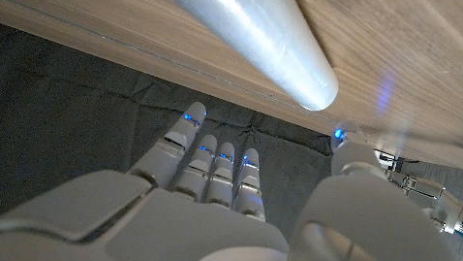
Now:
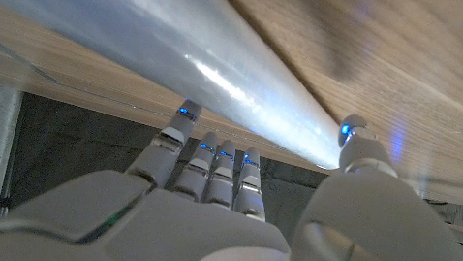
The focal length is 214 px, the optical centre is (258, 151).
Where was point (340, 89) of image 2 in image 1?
[334, 9]
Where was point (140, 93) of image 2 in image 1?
[108, 15]
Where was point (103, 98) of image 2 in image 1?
[64, 23]
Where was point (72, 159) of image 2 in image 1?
[38, 99]
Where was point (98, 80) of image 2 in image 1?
out of view
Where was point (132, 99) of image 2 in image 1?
[99, 24]
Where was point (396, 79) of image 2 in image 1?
out of view
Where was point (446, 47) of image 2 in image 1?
out of view
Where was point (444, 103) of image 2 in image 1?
[440, 30]
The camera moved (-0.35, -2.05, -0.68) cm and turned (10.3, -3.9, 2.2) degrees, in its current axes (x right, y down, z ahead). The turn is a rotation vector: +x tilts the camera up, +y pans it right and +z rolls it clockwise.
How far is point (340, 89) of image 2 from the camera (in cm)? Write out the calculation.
Match in image 1: (334, 9)
Lens distortion: small, but non-square pixels can throw off triangulation
Depth ≈ 16.0 cm
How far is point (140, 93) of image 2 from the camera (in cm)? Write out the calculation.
Match in image 1: (108, 15)
Lens distortion: small, but non-square pixels can throw off triangulation
Depth ≈ 30.3 cm
